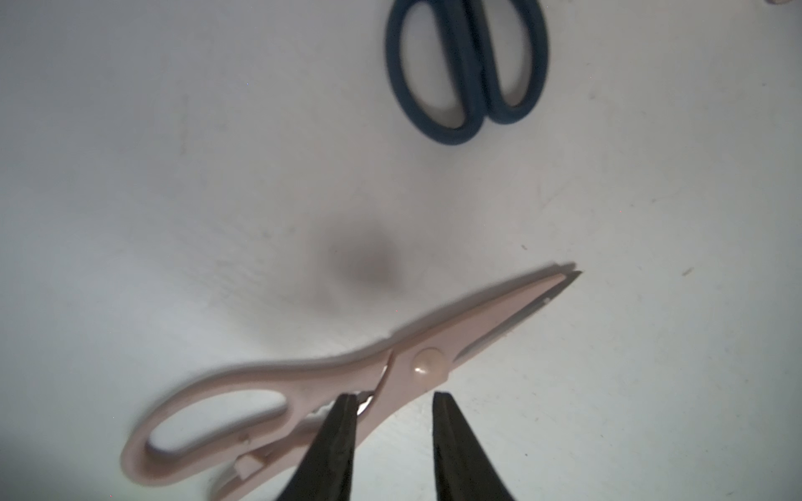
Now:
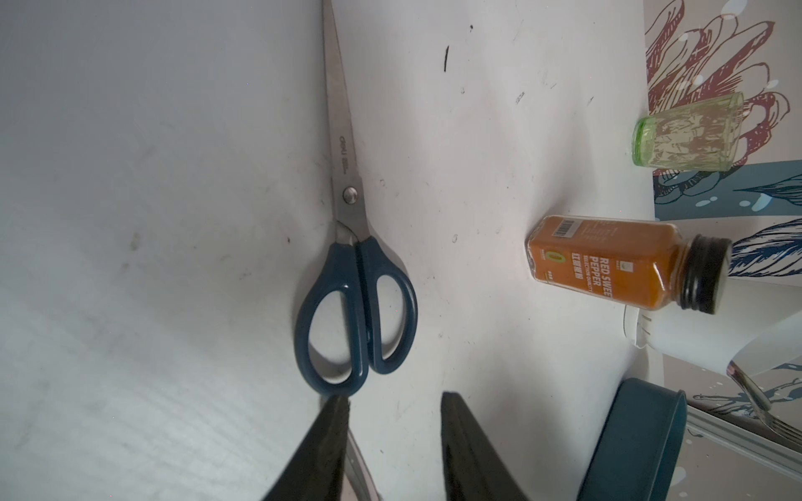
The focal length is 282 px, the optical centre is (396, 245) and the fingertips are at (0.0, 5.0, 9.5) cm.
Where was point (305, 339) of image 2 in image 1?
[398, 65]
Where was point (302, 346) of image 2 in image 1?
[397, 74]
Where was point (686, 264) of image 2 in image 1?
out of view
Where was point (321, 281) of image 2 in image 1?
out of view
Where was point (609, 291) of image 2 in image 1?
out of view
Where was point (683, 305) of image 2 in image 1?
out of view
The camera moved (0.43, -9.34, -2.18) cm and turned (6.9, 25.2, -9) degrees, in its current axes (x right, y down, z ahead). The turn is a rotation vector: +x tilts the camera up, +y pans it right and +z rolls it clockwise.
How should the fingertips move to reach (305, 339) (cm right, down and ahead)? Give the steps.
In image 1: (398, 65)
Lens distortion: small
Without the rotation = (398, 65) rotated by (-6.9, -25.2, 9) degrees = (298, 91)
Disparity in y = 91 - 339 = -248 px
Pixels from centre = 91 - 245 = -154 px
Depth = (focal length · move down - pixels from centre · move ahead) / disparity = (282 · (-9.34) - (-154) · (-2.18)) / (-248) = (-2633.88 - 335.72) / (-248) = -2969.6 / (-248) = 12.0 cm
Right of the camera ≈ -3.9 cm
Down from the camera ≈ 3.8 cm
From the fingertips = (right, down, depth) - fingertips = (-3.9, 3.8, 12.0) - (0.0, 5.0, 9.5) = (-3.9, -1.2, 2.5) cm
Between the fingers? no
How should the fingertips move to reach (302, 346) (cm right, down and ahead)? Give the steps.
In image 1: (397, 74)
Lens distortion: small
Without the rotation = (397, 74) rotated by (-6.9, -25.2, 9) degrees = (295, 99)
Disparity in y = 99 - 346 = -247 px
Pixels from centre = 99 - 245 = -146 px
Depth = (focal length · move down - pixels from centre · move ahead) / disparity = (282 · (-9.34) - (-146) · (-2.18)) / (-247) = (-2633.88 - 318.28) / (-247) = -2952.16 / (-247) = 12.0 cm
Right of the camera ≈ -4.0 cm
Down from the camera ≈ 4.0 cm
From the fingertips = (right, down, depth) - fingertips = (-4.0, 4.0, 12.0) - (0.0, 5.0, 9.5) = (-4.0, -1.0, 2.5) cm
Between the fingers? no
